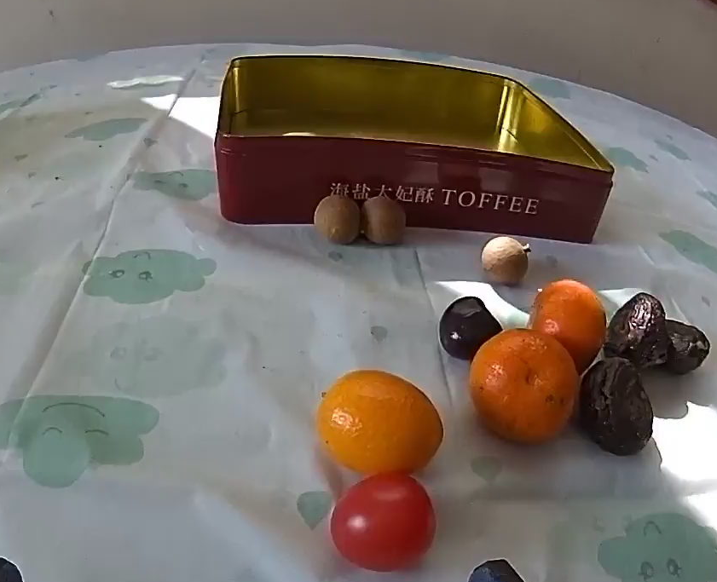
Q: camera to the dark purple round fruit near (470, 329) distance pls
A: 211 mm
Q: If you measured straight from point (338, 78) to the red tin near (413, 198) with a ruler, what would you get?
A: 178 mm
Q: distance from camera to the small yellow-orange citrus near (380, 420)?
A: 155 mm
